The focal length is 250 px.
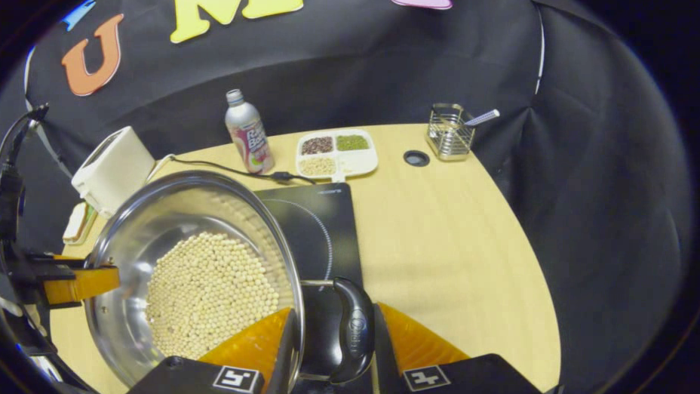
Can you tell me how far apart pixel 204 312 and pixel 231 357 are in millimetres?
140

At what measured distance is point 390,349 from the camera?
0.086 metres

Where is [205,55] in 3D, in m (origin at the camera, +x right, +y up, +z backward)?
(-0.353, 0.427, -0.436)

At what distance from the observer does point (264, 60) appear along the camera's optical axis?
0.490m

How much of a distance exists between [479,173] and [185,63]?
0.764 m

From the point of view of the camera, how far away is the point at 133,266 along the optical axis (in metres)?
0.181

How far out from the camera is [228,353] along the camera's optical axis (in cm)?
7.3

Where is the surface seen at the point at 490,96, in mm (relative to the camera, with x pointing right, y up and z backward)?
(440, 357, -599)

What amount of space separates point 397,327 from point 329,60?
24.43 inches

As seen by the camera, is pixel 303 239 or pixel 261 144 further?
pixel 261 144

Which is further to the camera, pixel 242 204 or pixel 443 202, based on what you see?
pixel 443 202

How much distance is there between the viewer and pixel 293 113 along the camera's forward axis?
2.028ft

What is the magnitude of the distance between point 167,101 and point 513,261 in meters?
0.896

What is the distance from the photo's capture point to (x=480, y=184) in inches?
16.37

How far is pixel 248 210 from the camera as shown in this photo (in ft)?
0.601

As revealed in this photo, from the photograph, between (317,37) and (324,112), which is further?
(324,112)

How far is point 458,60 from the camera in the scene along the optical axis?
51.8 centimetres
